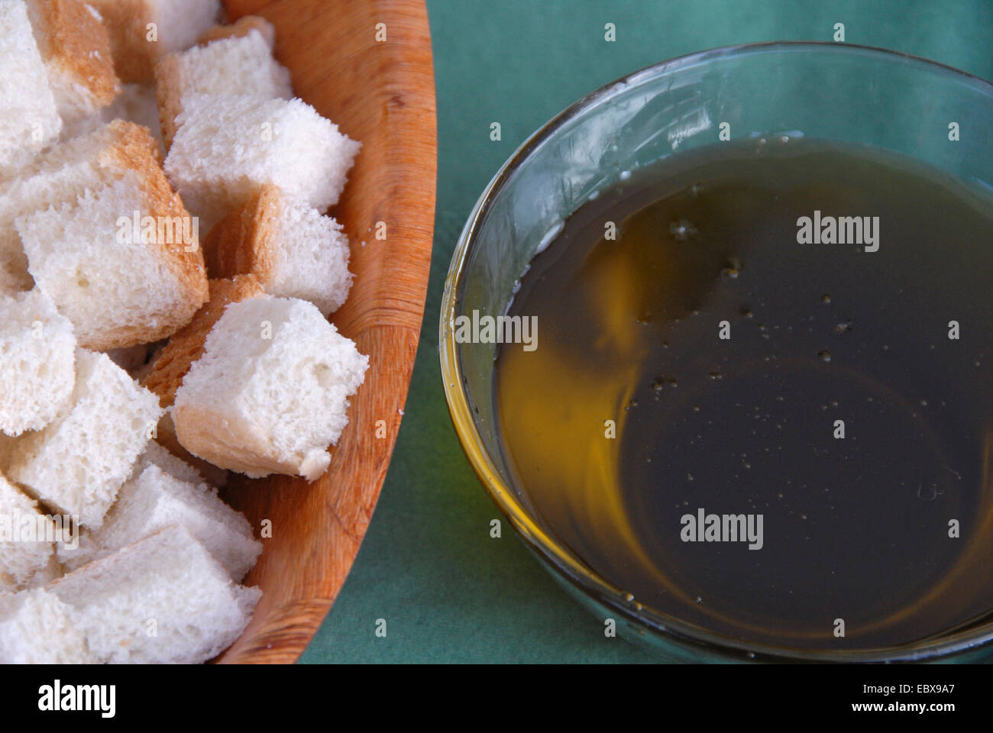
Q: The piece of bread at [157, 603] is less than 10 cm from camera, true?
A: No.
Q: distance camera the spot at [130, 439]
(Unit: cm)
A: 22.7 cm.
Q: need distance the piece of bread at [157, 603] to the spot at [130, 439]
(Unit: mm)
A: 27 mm.
